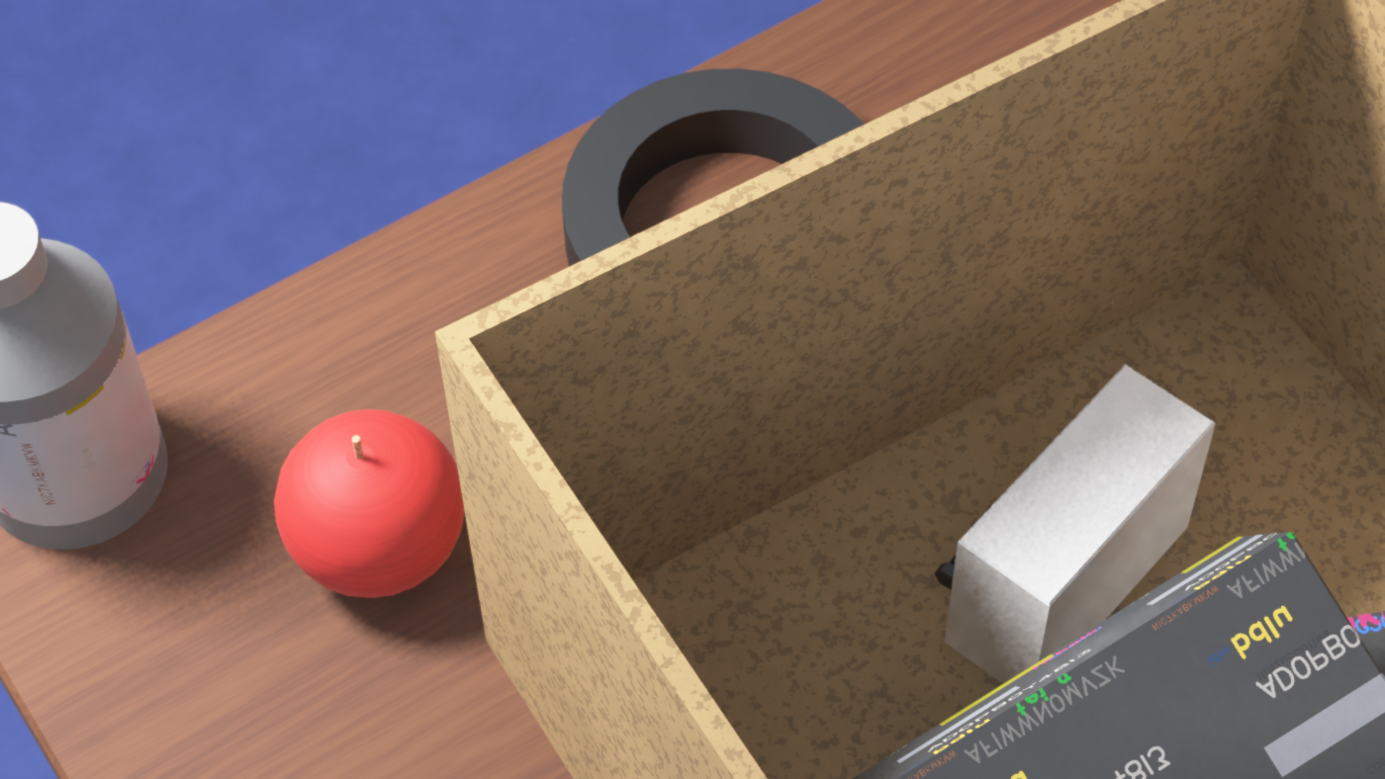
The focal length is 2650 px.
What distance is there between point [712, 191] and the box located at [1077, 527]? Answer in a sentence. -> Point [712, 191] and the box located at [1077, 527] sit about 8.7 inches from each other.
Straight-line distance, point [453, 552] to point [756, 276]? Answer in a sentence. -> Measured in 3D, the distance from point [453, 552] to point [756, 276] is 6.6 inches.
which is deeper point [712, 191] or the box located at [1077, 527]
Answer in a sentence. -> Seen from the camera, of point [712, 191] and the box located at [1077, 527] the further one is point [712, 191].
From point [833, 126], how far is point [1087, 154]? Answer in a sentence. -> Measured in 3D, the distance from point [833, 126] to point [1087, 154] is 5.6 inches.
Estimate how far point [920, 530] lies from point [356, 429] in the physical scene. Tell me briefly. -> The 3D distance between point [356, 429] and point [920, 530] comes to 7.3 inches.
